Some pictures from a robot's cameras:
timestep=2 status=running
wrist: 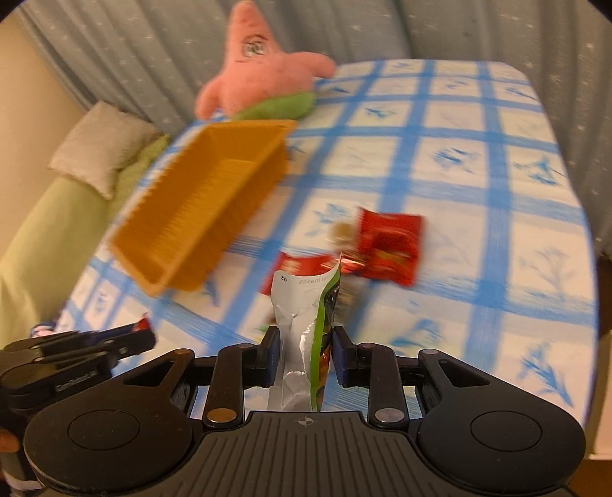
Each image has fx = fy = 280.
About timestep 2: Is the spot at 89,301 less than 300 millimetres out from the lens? no
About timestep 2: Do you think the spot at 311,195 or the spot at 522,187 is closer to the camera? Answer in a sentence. Of the spot at 311,195 and the spot at 522,187, the lower depth value goes to the spot at 522,187.
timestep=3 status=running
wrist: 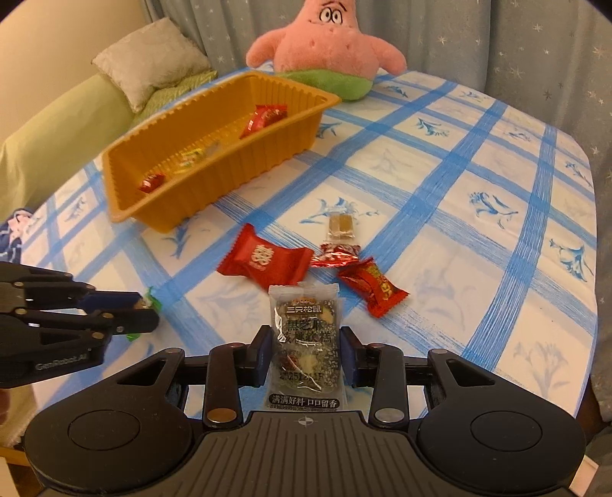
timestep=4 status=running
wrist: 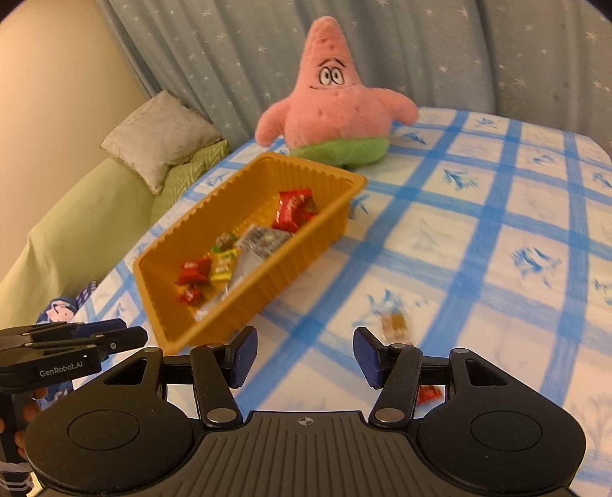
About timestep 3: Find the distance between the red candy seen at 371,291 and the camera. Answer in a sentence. Seen from the camera, the red candy seen at 371,291 lies at a depth of 202 millimetres.
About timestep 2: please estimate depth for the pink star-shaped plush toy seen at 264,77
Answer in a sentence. The distance between the lens and the pink star-shaped plush toy seen at 264,77 is 370 millimetres.
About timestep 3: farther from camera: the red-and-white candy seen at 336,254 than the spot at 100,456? yes
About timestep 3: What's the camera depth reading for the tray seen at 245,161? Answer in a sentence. The distance from the camera to the tray seen at 245,161 is 278 millimetres.
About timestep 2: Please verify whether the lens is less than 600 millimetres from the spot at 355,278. yes
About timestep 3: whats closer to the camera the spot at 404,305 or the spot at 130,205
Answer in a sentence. Looking at the spot at 404,305 and the spot at 130,205, the camera sits closer to the spot at 404,305.
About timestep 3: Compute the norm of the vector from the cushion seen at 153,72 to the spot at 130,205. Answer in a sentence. Going straight from the cushion seen at 153,72 to the spot at 130,205 covers 1044 millimetres.
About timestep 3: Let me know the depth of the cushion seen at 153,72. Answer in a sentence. Looking through the camera, the cushion seen at 153,72 is about 865 millimetres away.
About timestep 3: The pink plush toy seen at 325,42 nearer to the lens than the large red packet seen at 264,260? no
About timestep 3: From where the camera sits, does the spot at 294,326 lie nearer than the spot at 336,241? yes
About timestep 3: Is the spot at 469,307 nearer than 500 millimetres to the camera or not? yes
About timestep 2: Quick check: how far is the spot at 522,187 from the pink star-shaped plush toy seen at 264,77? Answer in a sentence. The Euclidean distance from the spot at 522,187 to the pink star-shaped plush toy seen at 264,77 measures 385 millimetres.
